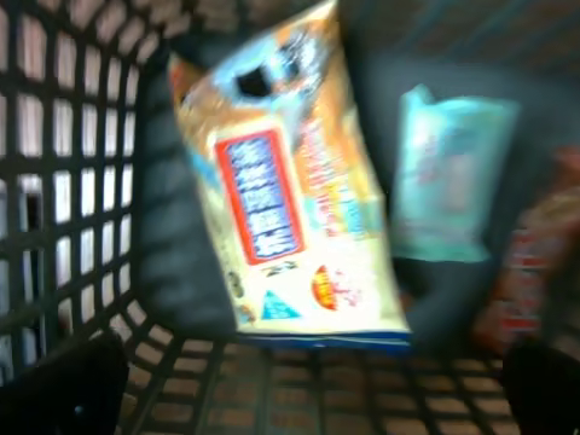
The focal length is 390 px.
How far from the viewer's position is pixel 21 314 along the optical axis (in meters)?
0.193

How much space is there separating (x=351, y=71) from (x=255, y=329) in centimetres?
19.9

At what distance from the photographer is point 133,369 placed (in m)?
0.262

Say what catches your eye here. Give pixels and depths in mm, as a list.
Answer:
- pale teal pack [448, 181]: 280 mm
- yellow snack packet [284, 192]: 248 mm
- red-orange packet [545, 261]: 302 mm

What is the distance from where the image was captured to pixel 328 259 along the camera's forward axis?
25.8cm

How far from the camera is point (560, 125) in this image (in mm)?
294

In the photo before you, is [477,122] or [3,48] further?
[477,122]

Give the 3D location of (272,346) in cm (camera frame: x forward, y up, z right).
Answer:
(30.7, -10.0, -1.3)

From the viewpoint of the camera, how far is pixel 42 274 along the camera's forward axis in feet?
0.670

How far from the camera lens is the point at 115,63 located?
240mm

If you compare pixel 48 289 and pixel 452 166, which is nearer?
pixel 48 289

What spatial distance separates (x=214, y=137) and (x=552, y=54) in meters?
0.228

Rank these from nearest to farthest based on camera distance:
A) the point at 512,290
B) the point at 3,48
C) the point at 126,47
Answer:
the point at 3,48
the point at 126,47
the point at 512,290

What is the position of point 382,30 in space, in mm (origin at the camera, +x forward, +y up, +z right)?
(246, 119, 59)

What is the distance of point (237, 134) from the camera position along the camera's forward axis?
0.242 meters

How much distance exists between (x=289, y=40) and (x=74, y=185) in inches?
5.74

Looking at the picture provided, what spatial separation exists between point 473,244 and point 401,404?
12.6cm

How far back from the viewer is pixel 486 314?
0.313 meters
